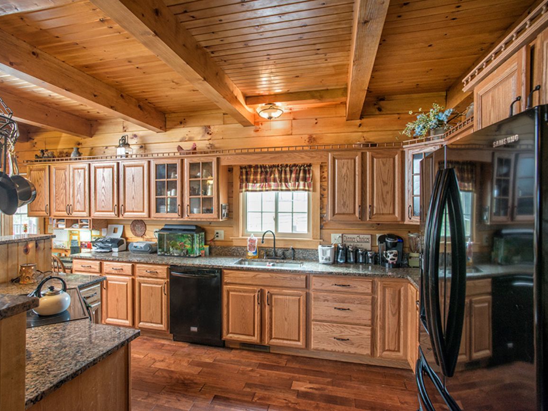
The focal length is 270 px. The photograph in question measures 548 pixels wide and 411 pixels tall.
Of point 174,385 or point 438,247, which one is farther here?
point 174,385

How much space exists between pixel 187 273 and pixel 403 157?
8.24 feet

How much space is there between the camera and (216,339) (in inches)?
114

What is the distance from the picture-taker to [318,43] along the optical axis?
1.97 meters

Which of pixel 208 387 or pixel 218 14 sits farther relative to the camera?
pixel 208 387

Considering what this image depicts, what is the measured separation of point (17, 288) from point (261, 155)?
7.66 ft

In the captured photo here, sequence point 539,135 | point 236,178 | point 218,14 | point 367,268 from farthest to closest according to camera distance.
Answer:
point 236,178 → point 367,268 → point 218,14 → point 539,135

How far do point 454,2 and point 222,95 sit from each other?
1705mm

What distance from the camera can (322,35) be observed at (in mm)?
1874

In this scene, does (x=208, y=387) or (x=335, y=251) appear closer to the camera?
(x=208, y=387)

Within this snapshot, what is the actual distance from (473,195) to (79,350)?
1698 mm

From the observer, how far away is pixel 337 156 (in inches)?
113

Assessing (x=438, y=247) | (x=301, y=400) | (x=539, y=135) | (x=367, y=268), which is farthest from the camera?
(x=367, y=268)

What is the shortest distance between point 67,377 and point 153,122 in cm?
299

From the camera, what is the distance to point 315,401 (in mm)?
2115

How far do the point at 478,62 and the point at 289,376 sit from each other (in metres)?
3.07

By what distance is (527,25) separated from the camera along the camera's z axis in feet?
3.51

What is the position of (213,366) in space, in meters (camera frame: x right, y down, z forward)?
(-0.57, 1.51, 2.58)

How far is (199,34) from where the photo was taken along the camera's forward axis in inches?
73.2

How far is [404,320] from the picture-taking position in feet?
8.18

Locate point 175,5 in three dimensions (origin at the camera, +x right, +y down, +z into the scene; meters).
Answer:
(-0.56, -1.15, 1.58)

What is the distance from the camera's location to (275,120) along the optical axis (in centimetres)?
331

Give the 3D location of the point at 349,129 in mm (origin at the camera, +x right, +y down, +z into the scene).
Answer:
(855, -863, 3125)
